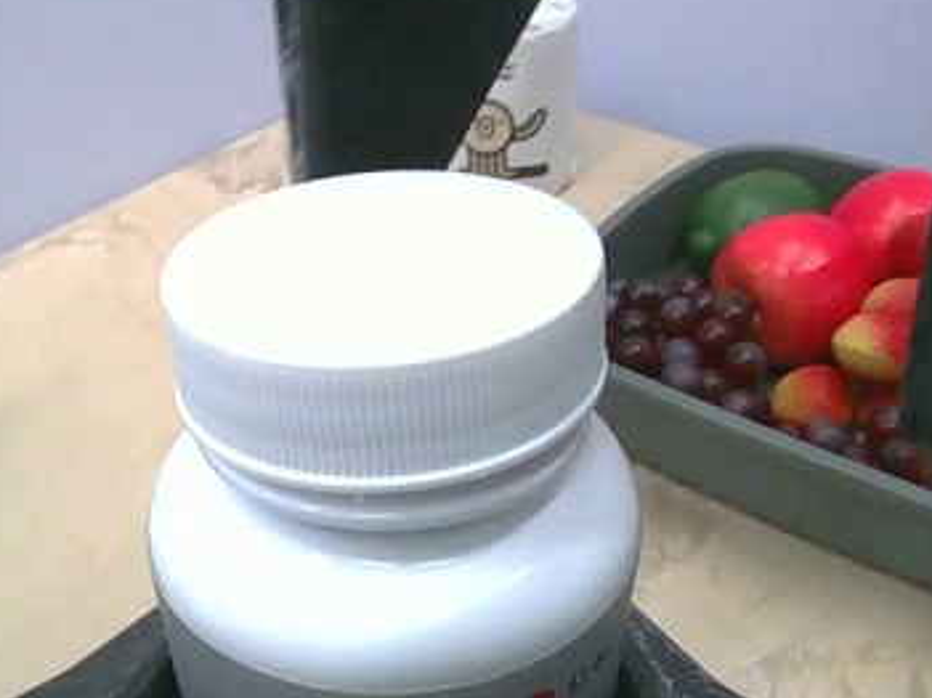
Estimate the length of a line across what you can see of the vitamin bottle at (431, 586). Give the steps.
Actual size ≈ 4.4 cm
Opposite edges: (157, 586), (630, 586)
Apparent size = 630 − 157 = 473 px
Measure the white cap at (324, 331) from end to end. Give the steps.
Actual size ≈ 3.5 cm
Opposite edges: (171, 331), (601, 331)
Apparent size = 601 − 171 = 430 px
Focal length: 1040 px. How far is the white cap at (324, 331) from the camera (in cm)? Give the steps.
Distance = focal length × actual size / apparent size = 1040 × 3.5 / 430 = 8.5 cm
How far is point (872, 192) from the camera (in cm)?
52.9
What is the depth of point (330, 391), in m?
0.077
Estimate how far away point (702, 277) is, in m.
0.581
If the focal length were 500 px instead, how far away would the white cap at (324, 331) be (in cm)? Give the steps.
Distance = focal length × actual size / apparent size = 500 × 3.5 / 430 = 4.1 cm
